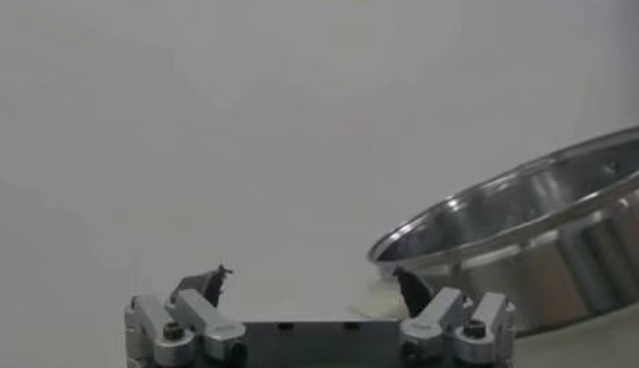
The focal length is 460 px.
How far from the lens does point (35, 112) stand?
648 millimetres

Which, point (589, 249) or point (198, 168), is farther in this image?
point (198, 168)

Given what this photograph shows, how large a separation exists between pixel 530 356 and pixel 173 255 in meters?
0.518

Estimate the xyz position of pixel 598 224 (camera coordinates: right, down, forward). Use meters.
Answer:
(0.174, 0.025, 0.297)

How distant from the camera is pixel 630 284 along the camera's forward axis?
29.8 cm

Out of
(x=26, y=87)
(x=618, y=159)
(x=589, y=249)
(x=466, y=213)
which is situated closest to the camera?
(x=589, y=249)

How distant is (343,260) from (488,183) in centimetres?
28.6

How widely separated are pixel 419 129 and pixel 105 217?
53.9 centimetres

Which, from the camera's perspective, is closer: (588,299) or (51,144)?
(588,299)

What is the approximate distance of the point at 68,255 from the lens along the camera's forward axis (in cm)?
64.9

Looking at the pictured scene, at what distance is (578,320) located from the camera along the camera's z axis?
304 millimetres

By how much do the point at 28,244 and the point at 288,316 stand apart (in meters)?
0.403

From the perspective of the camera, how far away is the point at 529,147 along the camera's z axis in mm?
870

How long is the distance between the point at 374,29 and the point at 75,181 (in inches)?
21.95

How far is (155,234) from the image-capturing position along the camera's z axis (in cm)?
68.1

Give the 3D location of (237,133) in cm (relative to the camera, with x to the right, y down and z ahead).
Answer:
(-13.4, -8.1, 72.4)

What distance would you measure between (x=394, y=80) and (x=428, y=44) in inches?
3.94

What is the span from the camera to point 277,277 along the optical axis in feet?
2.358

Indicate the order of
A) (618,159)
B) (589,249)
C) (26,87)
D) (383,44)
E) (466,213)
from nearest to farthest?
1. (589,249)
2. (618,159)
3. (466,213)
4. (26,87)
5. (383,44)

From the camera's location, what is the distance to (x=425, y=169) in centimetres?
80.7

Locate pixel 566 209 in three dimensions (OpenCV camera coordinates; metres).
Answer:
(0.156, 0.016, 0.299)

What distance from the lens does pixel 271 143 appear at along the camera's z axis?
0.738 meters
